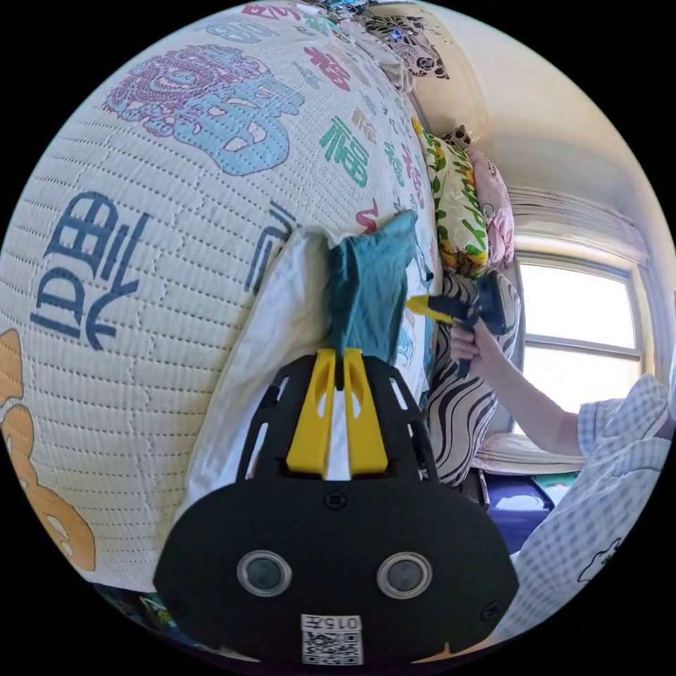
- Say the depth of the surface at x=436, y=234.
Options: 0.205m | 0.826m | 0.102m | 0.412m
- 0.826m
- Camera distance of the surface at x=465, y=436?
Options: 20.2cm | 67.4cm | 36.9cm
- 67.4cm
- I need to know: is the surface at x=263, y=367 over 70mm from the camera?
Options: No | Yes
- Yes
